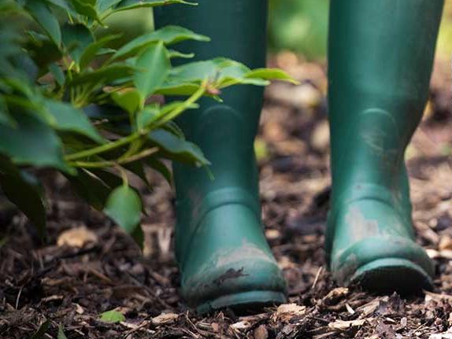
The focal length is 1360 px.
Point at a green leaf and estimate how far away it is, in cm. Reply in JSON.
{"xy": [157, 36], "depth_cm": 105.8}
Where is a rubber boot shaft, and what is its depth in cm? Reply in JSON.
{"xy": [236, 32], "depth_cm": 132.5}
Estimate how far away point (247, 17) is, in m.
1.333
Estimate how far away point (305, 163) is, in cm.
189.1
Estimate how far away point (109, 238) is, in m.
1.504
